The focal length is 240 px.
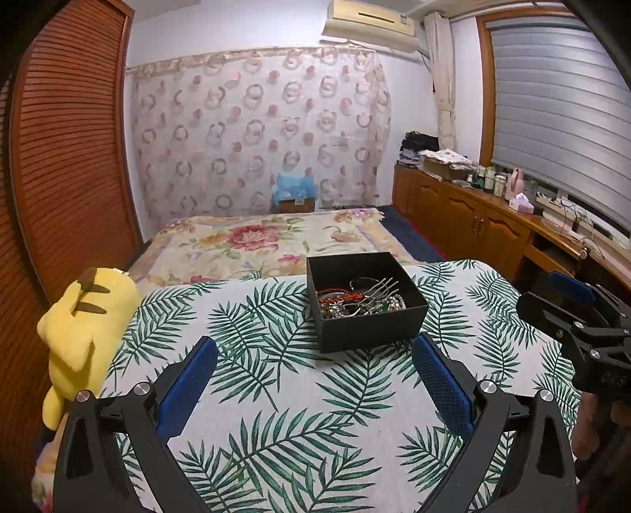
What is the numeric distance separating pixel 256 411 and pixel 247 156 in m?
2.035

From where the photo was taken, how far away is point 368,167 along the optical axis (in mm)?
2066

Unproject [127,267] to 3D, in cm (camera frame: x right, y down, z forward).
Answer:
(-86.8, -0.4, 87.7)

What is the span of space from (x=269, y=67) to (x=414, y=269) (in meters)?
2.047

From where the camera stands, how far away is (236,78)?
1.458 meters

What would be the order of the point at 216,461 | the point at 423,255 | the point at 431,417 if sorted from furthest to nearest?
the point at 423,255
the point at 431,417
the point at 216,461

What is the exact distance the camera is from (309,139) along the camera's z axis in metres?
1.890

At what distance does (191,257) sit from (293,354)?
905mm

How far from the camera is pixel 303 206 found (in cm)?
191.5

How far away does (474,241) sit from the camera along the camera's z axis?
1318mm

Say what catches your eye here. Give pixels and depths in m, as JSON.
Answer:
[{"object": "leafy cloth", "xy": [299, 399], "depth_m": 0.219}]

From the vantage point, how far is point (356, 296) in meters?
0.316

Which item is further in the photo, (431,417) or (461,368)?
(431,417)

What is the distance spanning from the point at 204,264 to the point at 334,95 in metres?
1.766

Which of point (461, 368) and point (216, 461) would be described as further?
point (216, 461)

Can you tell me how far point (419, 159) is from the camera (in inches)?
70.96

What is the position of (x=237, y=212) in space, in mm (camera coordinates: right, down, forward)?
(-696, -503, 2063)

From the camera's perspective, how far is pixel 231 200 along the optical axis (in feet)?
6.557
